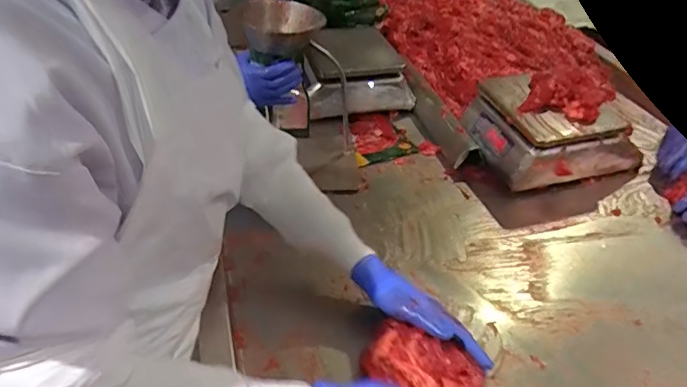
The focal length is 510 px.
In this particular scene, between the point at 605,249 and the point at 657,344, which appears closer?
the point at 657,344

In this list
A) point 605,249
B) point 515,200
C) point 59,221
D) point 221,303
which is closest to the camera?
point 59,221

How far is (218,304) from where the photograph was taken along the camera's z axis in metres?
0.629

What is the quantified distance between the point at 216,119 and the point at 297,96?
34.4 centimetres

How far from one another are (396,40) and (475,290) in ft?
2.340

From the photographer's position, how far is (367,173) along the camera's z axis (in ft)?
3.106

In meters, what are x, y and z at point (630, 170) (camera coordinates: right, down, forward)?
(0.534, -0.042, 0.945)

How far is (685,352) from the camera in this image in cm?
67.7

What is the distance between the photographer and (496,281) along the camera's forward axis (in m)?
0.739

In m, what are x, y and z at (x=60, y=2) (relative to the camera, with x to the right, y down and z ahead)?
(-0.196, -0.132, 0.351)

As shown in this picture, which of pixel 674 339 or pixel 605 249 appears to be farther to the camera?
pixel 605 249

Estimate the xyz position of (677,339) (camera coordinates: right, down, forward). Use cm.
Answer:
(45.3, 19.9, 69.0)

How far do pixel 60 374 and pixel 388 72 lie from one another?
32.58 inches

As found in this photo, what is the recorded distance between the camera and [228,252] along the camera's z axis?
0.710 metres

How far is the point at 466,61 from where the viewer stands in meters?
1.191

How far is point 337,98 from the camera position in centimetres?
103.6

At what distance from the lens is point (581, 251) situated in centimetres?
79.6

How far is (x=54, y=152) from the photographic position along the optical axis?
0.289 meters

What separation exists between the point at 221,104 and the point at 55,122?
255 millimetres

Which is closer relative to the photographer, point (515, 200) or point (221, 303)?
point (221, 303)

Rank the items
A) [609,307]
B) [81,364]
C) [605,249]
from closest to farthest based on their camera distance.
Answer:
[81,364]
[609,307]
[605,249]

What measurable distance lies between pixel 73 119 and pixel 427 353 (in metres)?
0.449

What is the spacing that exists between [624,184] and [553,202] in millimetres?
147
